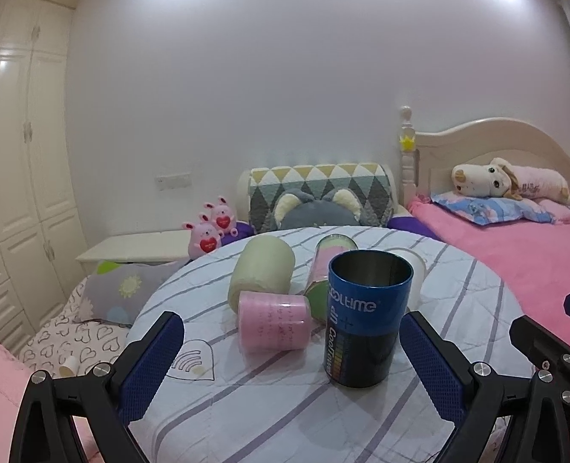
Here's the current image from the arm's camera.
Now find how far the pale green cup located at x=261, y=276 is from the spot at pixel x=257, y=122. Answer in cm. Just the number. 114.4
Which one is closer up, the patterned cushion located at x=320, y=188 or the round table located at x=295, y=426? round table
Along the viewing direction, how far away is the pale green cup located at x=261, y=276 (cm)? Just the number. 29.3
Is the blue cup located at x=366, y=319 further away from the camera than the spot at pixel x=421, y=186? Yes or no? No.
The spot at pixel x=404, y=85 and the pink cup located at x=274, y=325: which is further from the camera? spot at pixel x=404, y=85
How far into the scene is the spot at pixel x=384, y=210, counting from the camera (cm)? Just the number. 111.6
